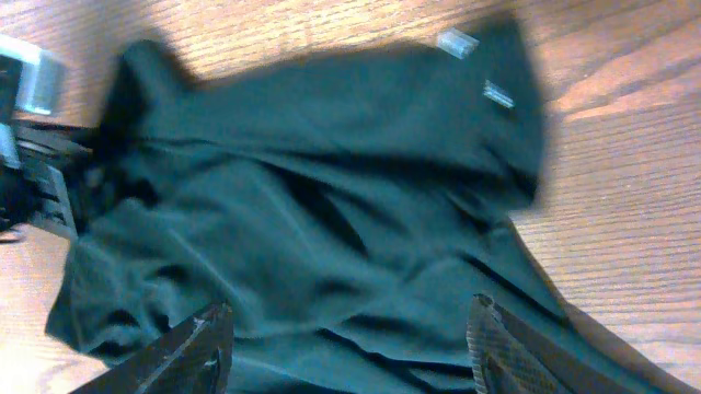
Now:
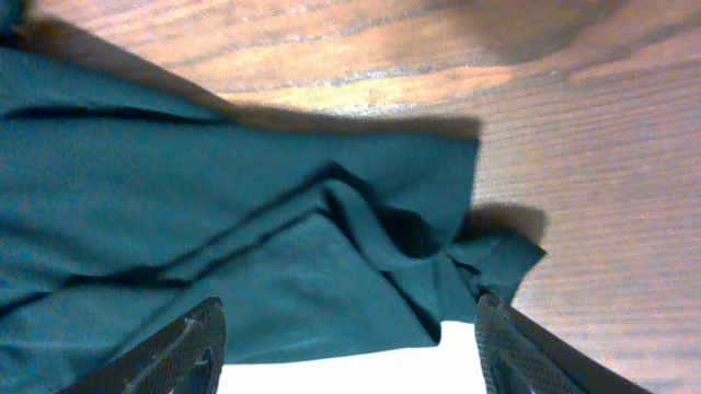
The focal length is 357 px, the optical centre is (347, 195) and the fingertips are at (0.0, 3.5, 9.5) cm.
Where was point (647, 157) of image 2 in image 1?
[629, 178]
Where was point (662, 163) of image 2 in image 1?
[641, 183]
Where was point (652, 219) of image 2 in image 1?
[636, 228]
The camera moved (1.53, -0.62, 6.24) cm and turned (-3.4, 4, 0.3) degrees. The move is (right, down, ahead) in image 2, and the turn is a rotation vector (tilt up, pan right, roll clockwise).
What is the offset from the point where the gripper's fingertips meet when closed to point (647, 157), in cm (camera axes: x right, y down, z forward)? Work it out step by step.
In image 1: (629, 178)
Lens distortion: small
Without the rotation = (629, 178) rotated by (3.4, -4, -0.3) degrees = (592, 157)
Shift in x = 592 - 647 = -55 px
Pixels from centre = 592 - 347 = 245 px
Depth = (focal length * move right - pixels from centre * move ahead) / shift = (357 * 1.53 - 245 * 6.24) / (-55) = (546.21 - 1528.8) / (-55) = -982.59 / (-55) = 17.9 cm
Right of the camera ≈ 15.3 cm
Down from the camera ≈ -1.9 cm
Offset = (right, down, depth) - fingertips = (15.3, -1.9, 17.9) - (0.0, 3.5, 9.5) = (15.3, -5.4, 8.4) cm
Between the fingers? no
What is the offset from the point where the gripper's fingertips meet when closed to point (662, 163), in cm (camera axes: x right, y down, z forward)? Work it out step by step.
In image 1: (641, 183)
Lens distortion: small
Without the rotation = (641, 183) rotated by (3.4, -4, -0.3) degrees = (602, 161)
Shift in x = 602 - 662 = -60 px
Pixels from centre = 602 - 347 = 255 px
Depth = (focal length * move right - pixels from centre * move ahead) / shift = (357 * 1.53 - 255 * 6.24) / (-60) = (546.21 - 1591.2) / (-60) = -1044.99 / (-60) = 17.4 cm
Right of the camera ≈ 15.6 cm
Down from the camera ≈ -1.6 cm
Offset = (right, down, depth) - fingertips = (15.6, -1.6, 17.4) - (0.0, 3.5, 9.5) = (15.6, -5.1, 7.9) cm
Between the fingers? no
